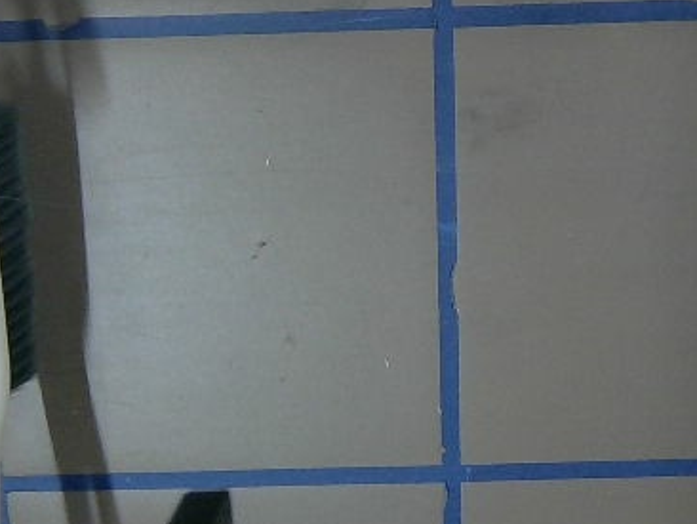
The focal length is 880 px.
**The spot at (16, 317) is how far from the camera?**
Around 0.461 meters

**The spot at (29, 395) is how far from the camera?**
Around 0.483 meters

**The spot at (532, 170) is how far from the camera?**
Around 0.423 meters

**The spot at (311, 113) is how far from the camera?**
Around 0.425 meters

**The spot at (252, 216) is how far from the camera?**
Around 0.444 meters

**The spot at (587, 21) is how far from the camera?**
Around 0.399 meters

